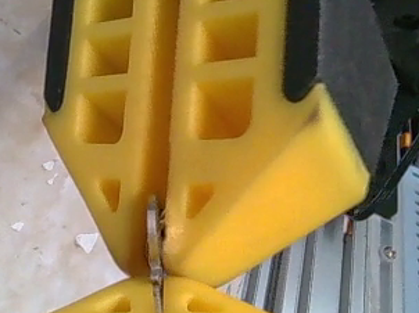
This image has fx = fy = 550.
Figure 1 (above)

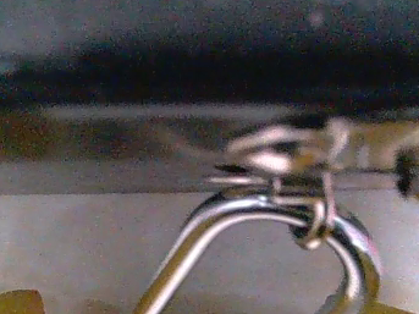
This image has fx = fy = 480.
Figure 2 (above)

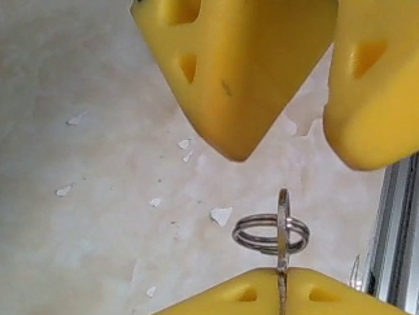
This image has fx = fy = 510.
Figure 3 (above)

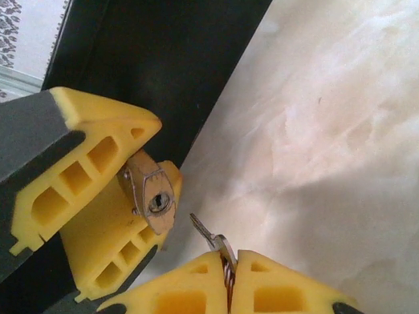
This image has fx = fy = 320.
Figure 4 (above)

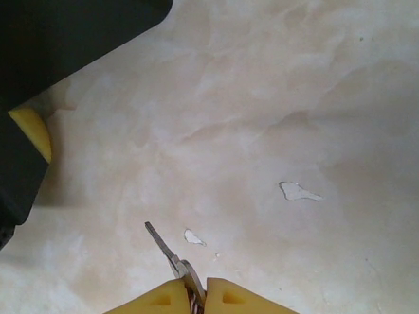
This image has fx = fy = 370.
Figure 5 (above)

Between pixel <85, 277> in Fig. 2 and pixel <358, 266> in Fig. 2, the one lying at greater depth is pixel <85, 277> in Fig. 2.
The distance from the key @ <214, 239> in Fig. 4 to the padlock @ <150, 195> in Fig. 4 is 3.1 cm.
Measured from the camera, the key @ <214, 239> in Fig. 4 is 9.7 cm away.
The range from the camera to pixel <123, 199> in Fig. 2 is 10.7 cm.
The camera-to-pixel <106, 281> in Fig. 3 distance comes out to 30.1 cm.
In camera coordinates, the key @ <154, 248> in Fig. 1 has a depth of 9.0 cm.
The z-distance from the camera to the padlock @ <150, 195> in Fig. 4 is 11.5 cm.
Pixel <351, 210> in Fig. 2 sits 11.2 cm from the camera.
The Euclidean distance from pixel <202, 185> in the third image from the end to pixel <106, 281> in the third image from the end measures 8.4 cm.
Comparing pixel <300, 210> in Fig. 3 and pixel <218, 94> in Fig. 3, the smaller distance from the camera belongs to pixel <218, 94> in Fig. 3.
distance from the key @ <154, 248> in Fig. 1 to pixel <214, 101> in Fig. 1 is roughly 2.6 cm
